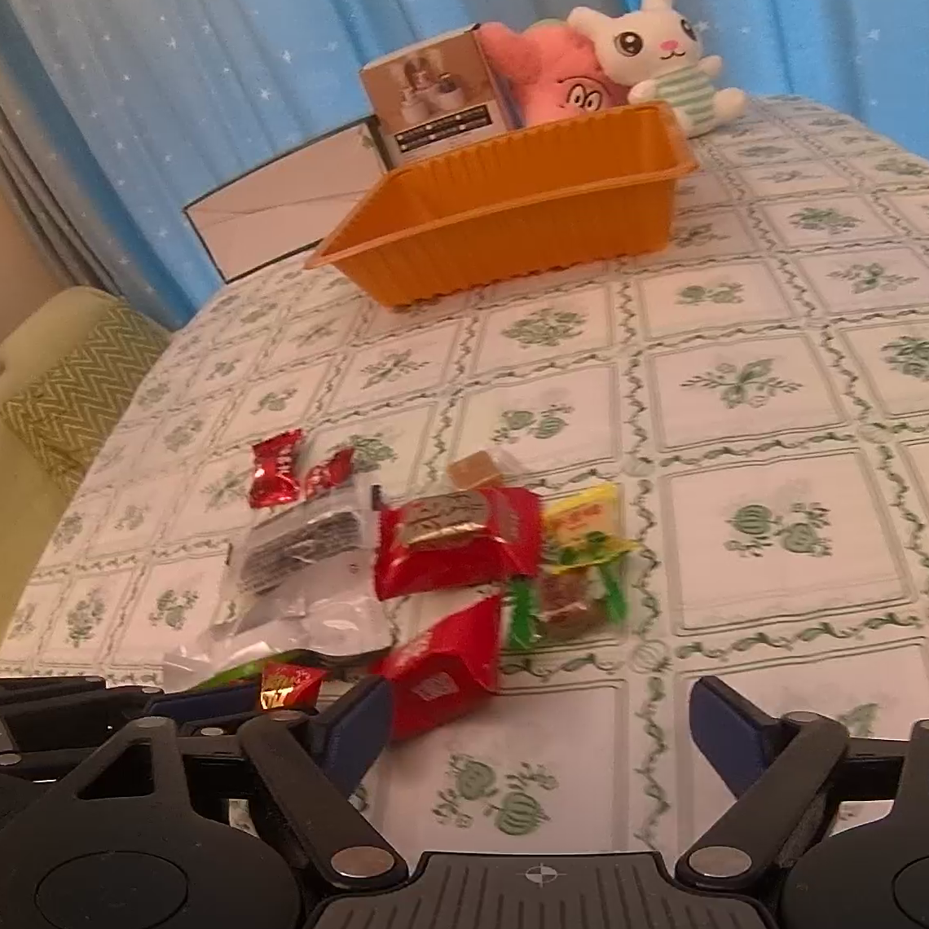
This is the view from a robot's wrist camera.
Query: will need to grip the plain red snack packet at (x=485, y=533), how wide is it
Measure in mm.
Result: The plain red snack packet at (x=485, y=533): about 35 millimetres.
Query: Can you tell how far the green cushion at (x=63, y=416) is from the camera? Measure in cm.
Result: Around 97.3 centimetres.
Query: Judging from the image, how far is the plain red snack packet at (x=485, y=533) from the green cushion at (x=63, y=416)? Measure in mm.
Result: It's about 1262 millimetres.
